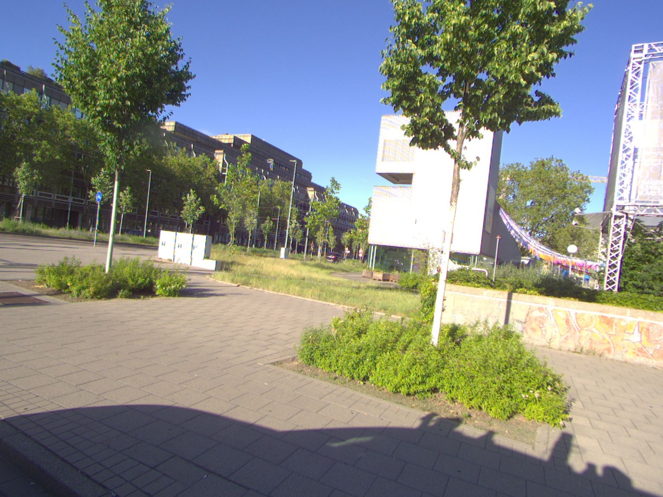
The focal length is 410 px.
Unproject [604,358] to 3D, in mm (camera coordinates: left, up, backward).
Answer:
(-4955, -1925, -7377)

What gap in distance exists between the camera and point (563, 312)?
7.82m

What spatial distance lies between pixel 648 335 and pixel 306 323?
6.04m

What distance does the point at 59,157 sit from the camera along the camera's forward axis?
4977 centimetres

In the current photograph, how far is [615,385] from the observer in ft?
18.3

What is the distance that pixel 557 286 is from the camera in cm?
1310

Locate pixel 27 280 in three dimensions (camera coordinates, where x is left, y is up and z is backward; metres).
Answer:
(6.63, -0.68, -8.88)

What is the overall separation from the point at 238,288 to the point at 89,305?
195 inches

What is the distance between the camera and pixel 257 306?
28.4 ft

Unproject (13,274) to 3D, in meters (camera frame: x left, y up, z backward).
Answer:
(7.39, -0.59, -9.48)

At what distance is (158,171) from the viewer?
7164 centimetres

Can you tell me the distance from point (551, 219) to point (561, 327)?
220 ft

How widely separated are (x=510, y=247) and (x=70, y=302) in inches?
1871

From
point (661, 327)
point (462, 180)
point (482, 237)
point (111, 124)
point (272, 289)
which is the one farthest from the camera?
point (482, 237)

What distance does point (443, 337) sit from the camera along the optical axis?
5.81m

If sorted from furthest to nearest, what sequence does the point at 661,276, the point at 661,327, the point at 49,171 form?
the point at 49,171, the point at 661,276, the point at 661,327

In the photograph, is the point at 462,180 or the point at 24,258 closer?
the point at 462,180

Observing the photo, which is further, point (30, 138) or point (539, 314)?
point (30, 138)

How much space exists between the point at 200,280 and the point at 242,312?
17.0 ft

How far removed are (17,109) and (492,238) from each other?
183 feet

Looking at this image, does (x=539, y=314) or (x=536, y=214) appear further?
(x=536, y=214)

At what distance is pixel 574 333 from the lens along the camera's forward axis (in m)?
7.71

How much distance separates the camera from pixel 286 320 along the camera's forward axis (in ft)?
24.5
